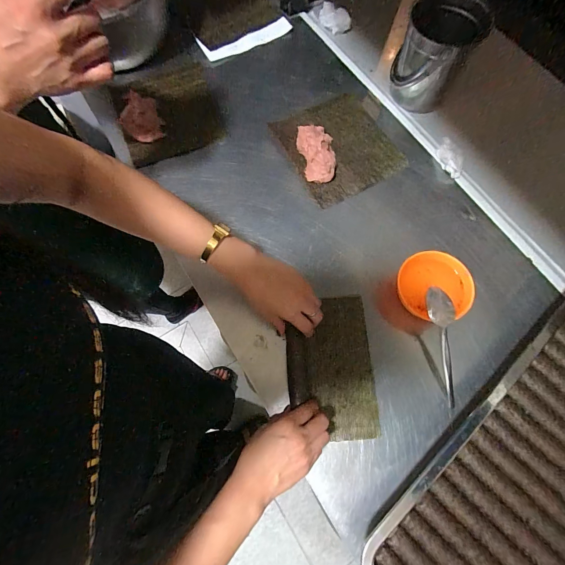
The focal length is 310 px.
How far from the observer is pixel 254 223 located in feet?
1.726

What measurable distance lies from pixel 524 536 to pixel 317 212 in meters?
0.509

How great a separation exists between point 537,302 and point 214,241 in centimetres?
49.2

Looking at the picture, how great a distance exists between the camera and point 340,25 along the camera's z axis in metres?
0.675

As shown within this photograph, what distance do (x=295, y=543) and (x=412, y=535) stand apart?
94.7cm

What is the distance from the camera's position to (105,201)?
1.051ft

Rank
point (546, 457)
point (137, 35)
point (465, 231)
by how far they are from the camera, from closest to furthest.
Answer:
point (546, 457), point (465, 231), point (137, 35)

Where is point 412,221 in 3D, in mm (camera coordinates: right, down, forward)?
(218, -102, 530)

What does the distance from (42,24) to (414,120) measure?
0.572 meters

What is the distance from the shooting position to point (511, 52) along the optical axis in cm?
48.0

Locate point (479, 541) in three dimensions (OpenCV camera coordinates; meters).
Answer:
(0.234, 0.309, 0.365)

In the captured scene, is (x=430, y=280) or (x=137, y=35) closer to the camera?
(x=430, y=280)

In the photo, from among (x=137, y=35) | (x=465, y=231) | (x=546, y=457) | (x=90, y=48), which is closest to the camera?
(x=90, y=48)

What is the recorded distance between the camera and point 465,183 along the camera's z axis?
552 mm

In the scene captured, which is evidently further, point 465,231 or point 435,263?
point 465,231

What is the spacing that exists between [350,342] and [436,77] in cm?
46.5

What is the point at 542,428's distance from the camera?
408 mm

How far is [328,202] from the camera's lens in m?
0.542

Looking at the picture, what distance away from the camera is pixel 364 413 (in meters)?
0.432

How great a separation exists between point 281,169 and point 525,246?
42.8 cm

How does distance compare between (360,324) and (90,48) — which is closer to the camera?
(90,48)

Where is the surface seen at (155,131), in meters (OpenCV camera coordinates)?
(-0.237, -0.279, 0.575)

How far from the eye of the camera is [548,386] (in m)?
0.424
